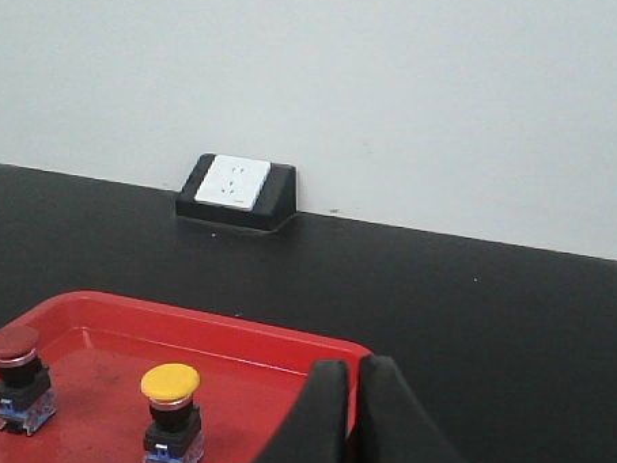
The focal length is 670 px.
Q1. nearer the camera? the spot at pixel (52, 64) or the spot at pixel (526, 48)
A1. spot at pixel (526, 48)

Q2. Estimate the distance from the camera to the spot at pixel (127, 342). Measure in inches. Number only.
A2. 25.5

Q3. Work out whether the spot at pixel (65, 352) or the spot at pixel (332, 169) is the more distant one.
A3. spot at pixel (332, 169)

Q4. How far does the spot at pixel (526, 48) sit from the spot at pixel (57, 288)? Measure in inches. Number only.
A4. 23.7

